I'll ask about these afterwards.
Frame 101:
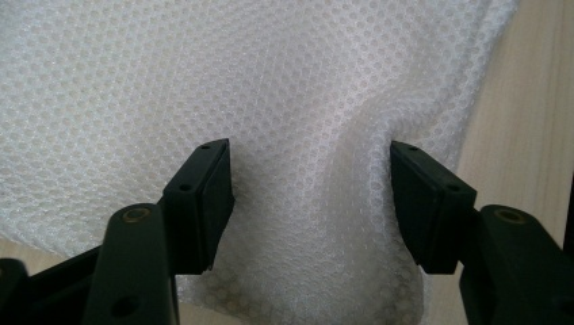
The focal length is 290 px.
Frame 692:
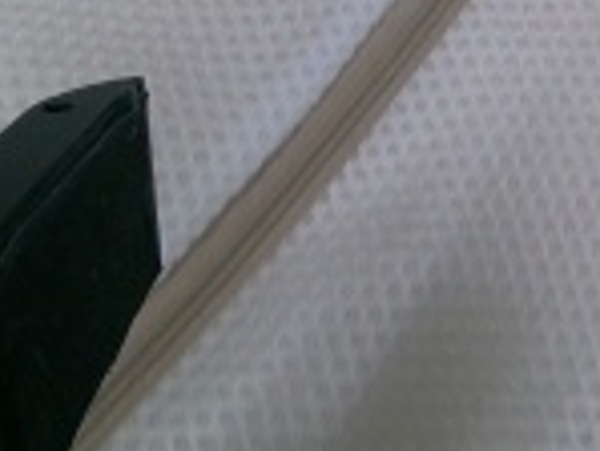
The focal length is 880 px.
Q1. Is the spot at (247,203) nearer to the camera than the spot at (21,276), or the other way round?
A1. The spot at (21,276), it seems.

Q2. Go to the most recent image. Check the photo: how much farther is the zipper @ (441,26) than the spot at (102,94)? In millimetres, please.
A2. It's 72 mm farther away.

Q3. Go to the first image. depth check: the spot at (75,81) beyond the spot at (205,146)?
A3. Yes

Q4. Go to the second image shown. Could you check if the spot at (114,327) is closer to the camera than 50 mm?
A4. No

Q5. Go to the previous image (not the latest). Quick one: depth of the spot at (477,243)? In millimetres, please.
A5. Approximately 69 mm.

